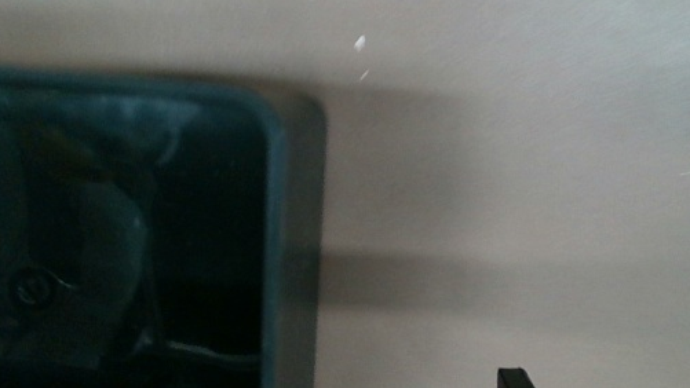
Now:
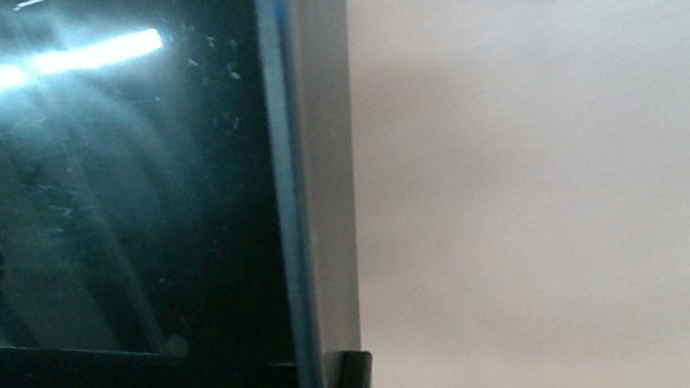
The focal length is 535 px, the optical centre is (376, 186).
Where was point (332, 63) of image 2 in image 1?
moved
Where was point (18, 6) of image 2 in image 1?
out of view
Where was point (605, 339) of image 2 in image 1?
out of view
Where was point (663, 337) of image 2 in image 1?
out of view
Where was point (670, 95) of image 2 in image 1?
out of view
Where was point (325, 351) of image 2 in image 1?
on the gripper
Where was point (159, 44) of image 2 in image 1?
out of view
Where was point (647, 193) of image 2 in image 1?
out of view
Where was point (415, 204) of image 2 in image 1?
out of view
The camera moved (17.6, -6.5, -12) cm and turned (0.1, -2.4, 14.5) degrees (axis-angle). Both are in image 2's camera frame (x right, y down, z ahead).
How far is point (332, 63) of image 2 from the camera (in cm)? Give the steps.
Match in image 1: it moved, so can't triangulate
Depth by eye: about 11.5 cm
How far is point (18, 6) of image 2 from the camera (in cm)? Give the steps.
Match in image 1: out of view, so can't triangulate
Depth by eye: about 17.9 cm
